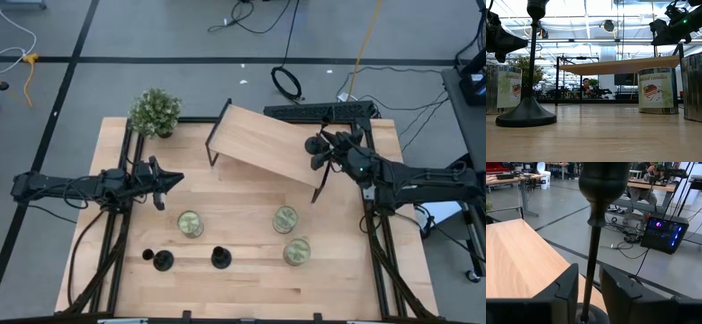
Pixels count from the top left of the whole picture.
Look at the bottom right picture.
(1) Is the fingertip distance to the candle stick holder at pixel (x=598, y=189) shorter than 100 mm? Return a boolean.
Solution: true
